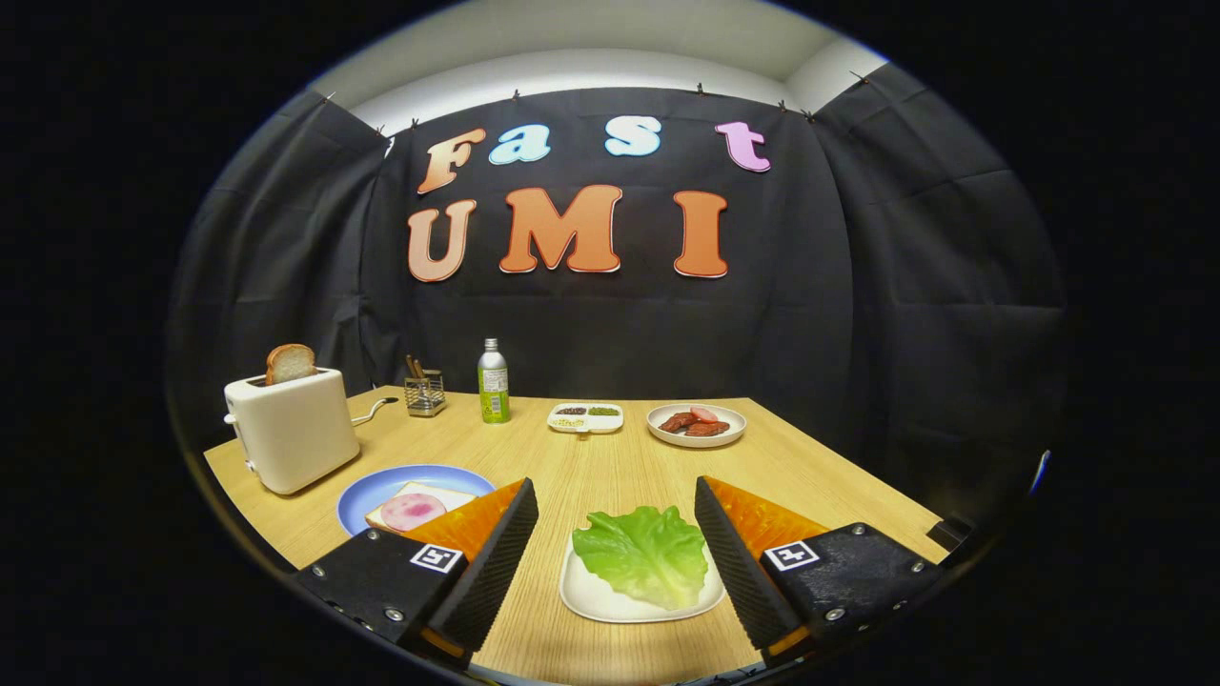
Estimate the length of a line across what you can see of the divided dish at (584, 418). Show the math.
True size: about 16.3 cm
Edges: (547, 418), (623, 418)
Size in pixels = 623 - 547 = 76 px
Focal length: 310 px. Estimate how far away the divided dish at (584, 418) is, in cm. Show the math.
Distance from the camera = focal length * true size / size in pixels = 310 * 16.3 / 76 = 66.5 cm
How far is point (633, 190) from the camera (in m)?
0.814
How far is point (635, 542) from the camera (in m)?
0.223
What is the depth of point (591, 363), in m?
0.916
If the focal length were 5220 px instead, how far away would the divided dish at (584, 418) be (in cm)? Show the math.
Distance from the camera = focal length * true size / size in pixels = 5220 * 16.3 / 76 = 1119.6 cm
